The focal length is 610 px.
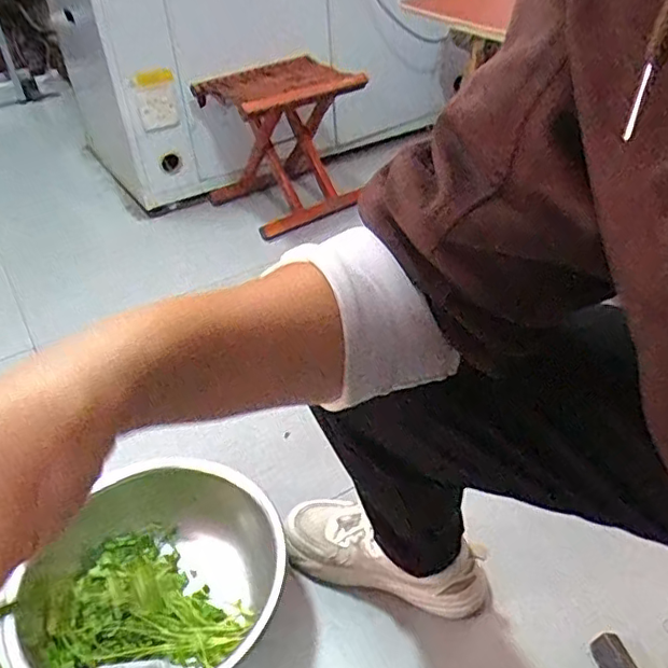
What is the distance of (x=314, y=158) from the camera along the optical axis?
5.080 ft

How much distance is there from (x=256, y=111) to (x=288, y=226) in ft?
0.876

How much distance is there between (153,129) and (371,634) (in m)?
1.172

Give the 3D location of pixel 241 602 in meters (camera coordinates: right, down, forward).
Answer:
(-0.108, 0.315, 0.713)

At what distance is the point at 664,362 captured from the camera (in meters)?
0.236

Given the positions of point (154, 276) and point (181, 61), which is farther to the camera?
point (154, 276)

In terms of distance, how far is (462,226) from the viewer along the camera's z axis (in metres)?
0.267

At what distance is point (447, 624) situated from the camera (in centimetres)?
68.5

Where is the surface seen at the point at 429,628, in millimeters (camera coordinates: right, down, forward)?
(107, 331, 684)

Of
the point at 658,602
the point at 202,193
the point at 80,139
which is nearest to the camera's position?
the point at 658,602

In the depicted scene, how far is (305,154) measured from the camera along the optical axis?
152.8 cm

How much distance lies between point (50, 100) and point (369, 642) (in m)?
2.086

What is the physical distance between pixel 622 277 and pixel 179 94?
142.1cm

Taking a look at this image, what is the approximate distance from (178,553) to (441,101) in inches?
61.30

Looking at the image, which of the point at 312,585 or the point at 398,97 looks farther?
the point at 398,97

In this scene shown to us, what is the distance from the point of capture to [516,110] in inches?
9.29

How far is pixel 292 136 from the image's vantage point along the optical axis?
1426 mm

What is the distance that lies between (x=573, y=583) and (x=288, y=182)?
45.52 inches

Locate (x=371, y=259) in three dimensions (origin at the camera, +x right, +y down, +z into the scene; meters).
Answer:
(0.018, -0.037, 0.298)

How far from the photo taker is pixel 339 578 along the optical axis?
2.332 feet

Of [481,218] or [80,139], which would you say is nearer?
[481,218]

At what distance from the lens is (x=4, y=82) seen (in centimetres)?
216.3

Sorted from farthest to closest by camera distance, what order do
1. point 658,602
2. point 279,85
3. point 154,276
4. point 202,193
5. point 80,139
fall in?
point 80,139, point 154,276, point 202,193, point 279,85, point 658,602
